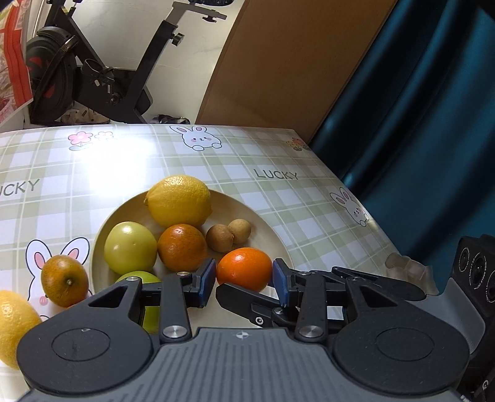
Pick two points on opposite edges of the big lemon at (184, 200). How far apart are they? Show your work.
Actual span ~ 6.2 cm
Edges: (144, 202), (210, 200)
Apparent span = sqrt((210 - 144)**2 + (202 - 200)**2) = 66 px
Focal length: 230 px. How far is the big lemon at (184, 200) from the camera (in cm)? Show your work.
Depth = focal length * actual span / apparent span = 230 * 6.2 / 66 = 21.6 cm
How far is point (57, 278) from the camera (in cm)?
12.0
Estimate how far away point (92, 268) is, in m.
0.15
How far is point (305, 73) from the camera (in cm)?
46.7
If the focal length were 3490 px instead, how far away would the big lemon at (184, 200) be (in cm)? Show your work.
Depth = focal length * actual span / apparent span = 3490 * 6.2 / 66 = 327.8 cm
